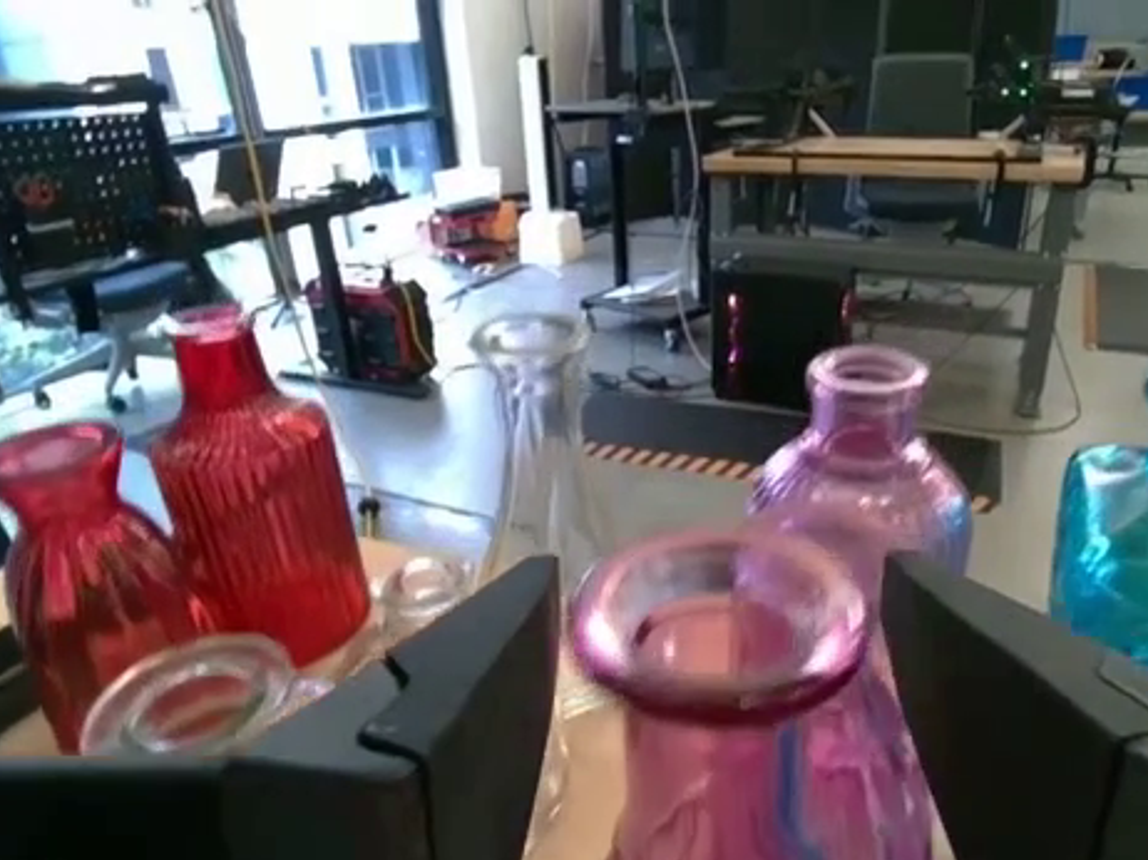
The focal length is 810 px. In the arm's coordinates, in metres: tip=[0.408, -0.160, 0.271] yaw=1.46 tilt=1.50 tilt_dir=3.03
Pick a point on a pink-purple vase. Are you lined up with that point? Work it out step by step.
Pink-purple vase: at (724, 620)
Where the gripper would land, going straight down: (729, 585)
Error right in the image ≈ -0.001 m
Error up in the image ≈ -0.011 m
Image right, in the arm's axes = (cos(yaw), sin(yaw)) = (cos(1.46), sin(1.46)) = (0.111, 0.994)
Image up, in the arm's axes = (-sin(yaw), cos(yaw)) = (-0.994, 0.111)
Move = error right × image right + error up × image up = -0.001 × (0.111, 0.994) + (-0.011) × (-0.994, 0.111) = (0.011, -0.002) m
Goal = tip + move = (0.408, -0.160) + (0.011, -0.002) = (0.419, -0.162) m
Distance to move = √(0.011² + (-0.002)²) = 0.011 m
Lined up (within 0.02 m)? 0.011 < 0.02, so yes
